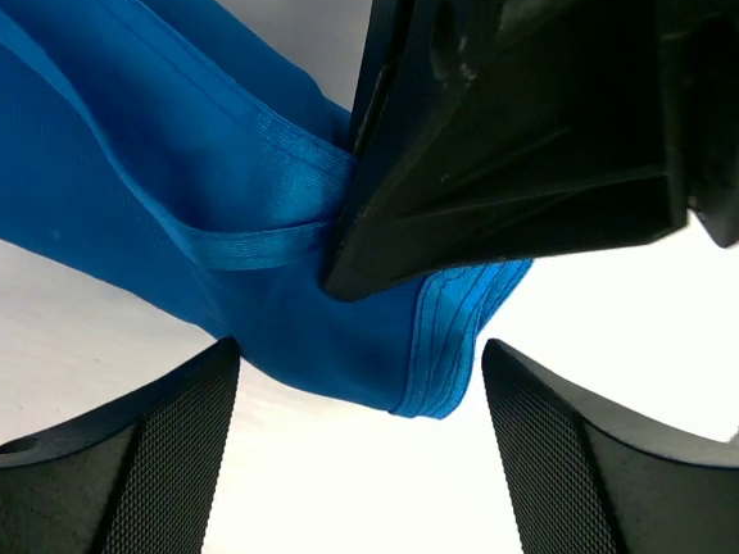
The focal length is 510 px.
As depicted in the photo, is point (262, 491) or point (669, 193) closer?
point (669, 193)

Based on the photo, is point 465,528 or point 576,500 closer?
point 576,500

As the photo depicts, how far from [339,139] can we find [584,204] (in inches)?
2.67

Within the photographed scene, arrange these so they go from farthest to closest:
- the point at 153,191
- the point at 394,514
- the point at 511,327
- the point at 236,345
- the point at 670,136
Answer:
1. the point at 394,514
2. the point at 511,327
3. the point at 236,345
4. the point at 153,191
5. the point at 670,136

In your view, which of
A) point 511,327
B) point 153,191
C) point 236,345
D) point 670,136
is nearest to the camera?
point 670,136

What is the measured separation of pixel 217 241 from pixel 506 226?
66 millimetres

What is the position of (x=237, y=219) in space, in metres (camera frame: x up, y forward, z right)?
(0.013, 0.115, -0.030)

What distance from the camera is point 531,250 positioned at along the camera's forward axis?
0.111 m

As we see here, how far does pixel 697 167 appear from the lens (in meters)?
0.086

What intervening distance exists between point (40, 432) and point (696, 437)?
0.107 meters

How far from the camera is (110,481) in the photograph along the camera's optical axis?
0.246 feet

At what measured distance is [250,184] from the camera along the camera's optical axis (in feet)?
0.365

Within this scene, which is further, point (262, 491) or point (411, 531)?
point (411, 531)

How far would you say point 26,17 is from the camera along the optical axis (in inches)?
4.08

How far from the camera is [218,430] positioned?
128mm

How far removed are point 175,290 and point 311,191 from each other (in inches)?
2.90

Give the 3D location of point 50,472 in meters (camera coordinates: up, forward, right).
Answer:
(-0.024, 0.061, -0.040)

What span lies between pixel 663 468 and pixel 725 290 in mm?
191

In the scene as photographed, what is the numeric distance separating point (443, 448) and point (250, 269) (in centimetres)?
12.8

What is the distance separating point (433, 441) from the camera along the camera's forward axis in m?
0.209

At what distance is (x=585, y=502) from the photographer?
0.271 ft

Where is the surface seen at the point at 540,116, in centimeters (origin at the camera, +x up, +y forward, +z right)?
(2.8, 8.8, 3.0)

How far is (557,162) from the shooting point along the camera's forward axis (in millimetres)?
91
